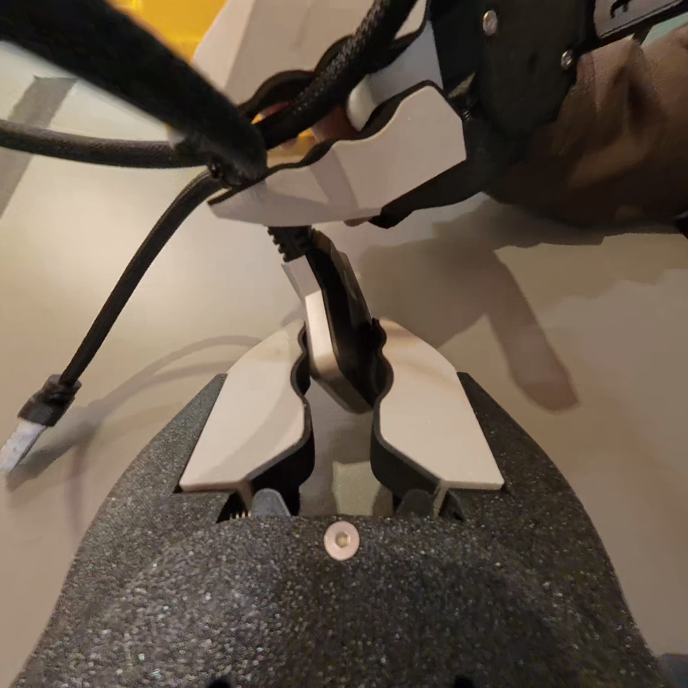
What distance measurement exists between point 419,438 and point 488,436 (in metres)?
0.017

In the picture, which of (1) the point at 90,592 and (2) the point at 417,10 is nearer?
(1) the point at 90,592

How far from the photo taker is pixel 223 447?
2.75 inches

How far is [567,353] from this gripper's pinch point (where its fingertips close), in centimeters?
15.8

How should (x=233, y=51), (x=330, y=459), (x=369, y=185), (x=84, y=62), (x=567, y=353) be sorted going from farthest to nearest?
1. (x=567, y=353)
2. (x=330, y=459)
3. (x=369, y=185)
4. (x=233, y=51)
5. (x=84, y=62)

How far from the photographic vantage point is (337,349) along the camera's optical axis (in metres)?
0.101

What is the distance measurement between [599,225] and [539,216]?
48 millimetres

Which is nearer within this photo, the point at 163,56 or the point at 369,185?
the point at 163,56

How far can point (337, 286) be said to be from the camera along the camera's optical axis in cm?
11.5

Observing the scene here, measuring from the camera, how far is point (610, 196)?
21.1cm

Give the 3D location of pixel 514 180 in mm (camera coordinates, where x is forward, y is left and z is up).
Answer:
(204, -120, 116)

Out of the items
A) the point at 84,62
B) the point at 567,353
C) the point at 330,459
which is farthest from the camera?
the point at 567,353

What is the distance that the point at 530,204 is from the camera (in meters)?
0.223

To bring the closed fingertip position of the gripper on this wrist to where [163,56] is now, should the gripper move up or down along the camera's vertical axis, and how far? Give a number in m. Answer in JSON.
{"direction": "up", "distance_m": 0.025}

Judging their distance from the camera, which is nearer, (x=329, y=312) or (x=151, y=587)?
(x=151, y=587)

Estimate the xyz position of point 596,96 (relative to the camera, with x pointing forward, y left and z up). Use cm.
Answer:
(17.2, -15.0, 14.7)

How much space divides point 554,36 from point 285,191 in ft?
0.374

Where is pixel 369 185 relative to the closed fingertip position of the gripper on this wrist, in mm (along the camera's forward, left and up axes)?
(-47, -9, 43)

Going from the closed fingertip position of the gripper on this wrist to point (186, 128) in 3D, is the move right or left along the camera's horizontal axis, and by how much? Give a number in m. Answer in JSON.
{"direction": "left", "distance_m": 0.023}

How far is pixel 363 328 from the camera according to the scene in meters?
0.123

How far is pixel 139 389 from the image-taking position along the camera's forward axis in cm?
17.5

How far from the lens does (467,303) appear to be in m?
0.211

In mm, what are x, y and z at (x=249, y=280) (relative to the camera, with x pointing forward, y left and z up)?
(216, 71, 48)

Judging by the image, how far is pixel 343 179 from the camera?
93 mm

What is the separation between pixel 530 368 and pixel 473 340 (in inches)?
1.53

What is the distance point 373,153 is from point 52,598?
228 millimetres
